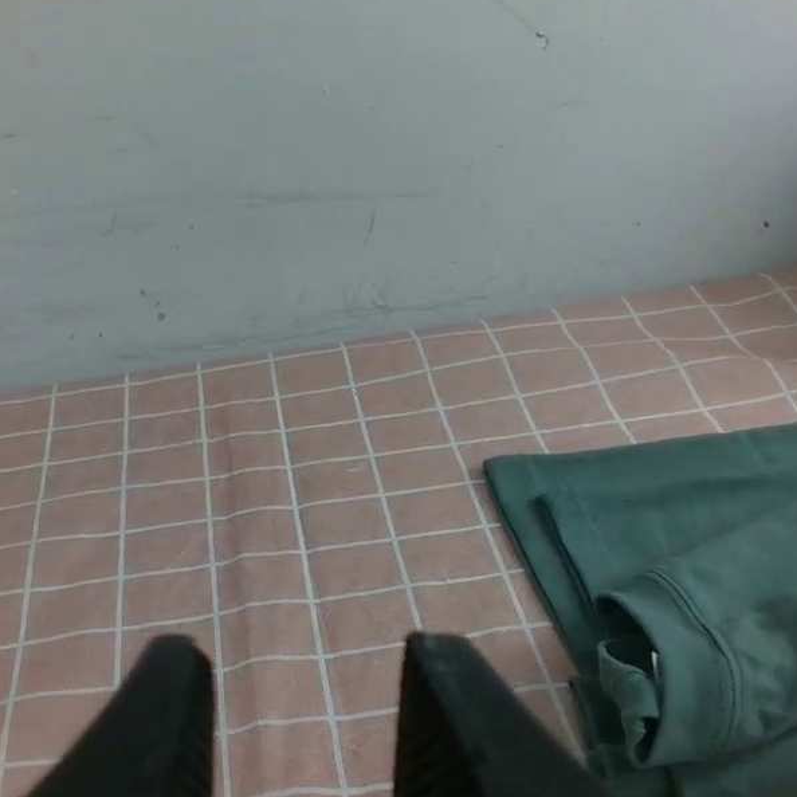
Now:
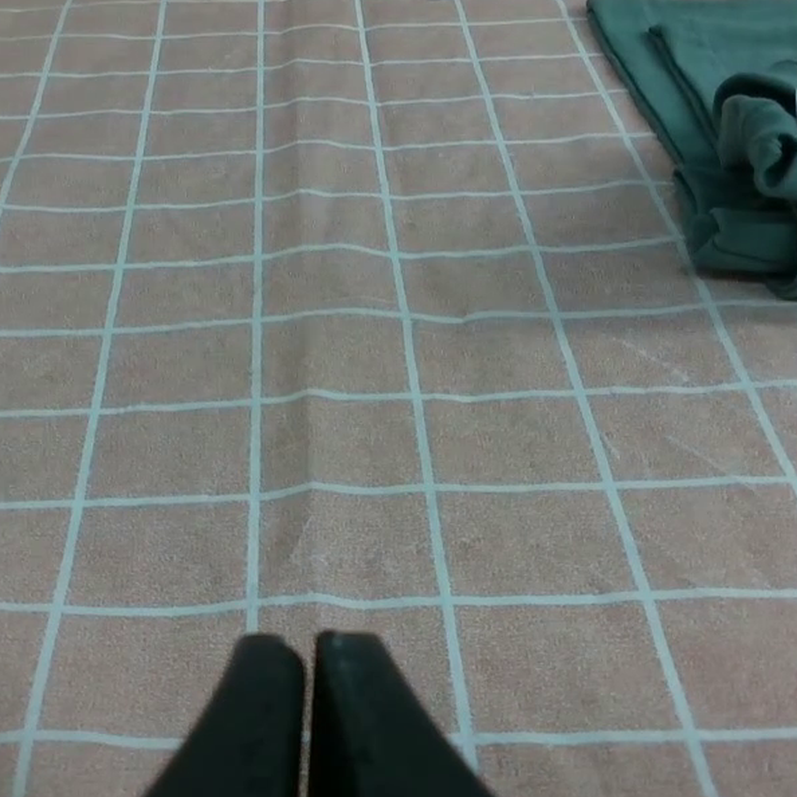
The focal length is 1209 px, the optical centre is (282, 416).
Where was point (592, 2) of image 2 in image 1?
[487, 465]
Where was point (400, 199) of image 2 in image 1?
[344, 720]
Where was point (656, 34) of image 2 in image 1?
[543, 504]
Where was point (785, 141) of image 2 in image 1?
[647, 721]
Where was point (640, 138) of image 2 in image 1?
[539, 629]
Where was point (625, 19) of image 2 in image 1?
[517, 486]
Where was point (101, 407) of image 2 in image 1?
out of view
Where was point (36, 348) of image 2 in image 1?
out of view
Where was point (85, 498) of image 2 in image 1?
out of view
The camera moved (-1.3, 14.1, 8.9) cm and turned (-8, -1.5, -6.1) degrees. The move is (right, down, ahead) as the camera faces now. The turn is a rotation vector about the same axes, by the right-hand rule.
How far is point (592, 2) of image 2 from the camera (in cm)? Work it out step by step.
Match in image 1: (487, 465)
Lens distortion: small
Without the rotation = (487, 465) rotated by (8, 1.5, 6.1) degrees = (523, 319)
Parallax in y = 319 - 2 = 317 px
Pixels from centre = 319 - 416 = -97 px
Depth = (focal length * move down - pixels from centre * move ahead) / parallax = (1209 * 14.1 - (-97) * 8.9) / 317 = (17046.9 - (-863.3)) / 317 = 17910.2 / 317 = 56.5 cm
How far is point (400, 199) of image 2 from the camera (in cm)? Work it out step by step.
Match in image 1: (344, 720)
Lens distortion: small
Without the rotation = (344, 720) rotated by (8, 1.5, 6.1) degrees = (351, 552)
Parallax in y = 552 - 199 = 353 px
Pixels from centre = 552 - 416 = 136 px
Depth = (focal length * move down - pixels from centre * move ahead) / parallax = (1209 * 14.1 - 136 * 8.9) / 353 = (17046.9 - 1210.4) / 353 = 15836.5 / 353 = 44.9 cm
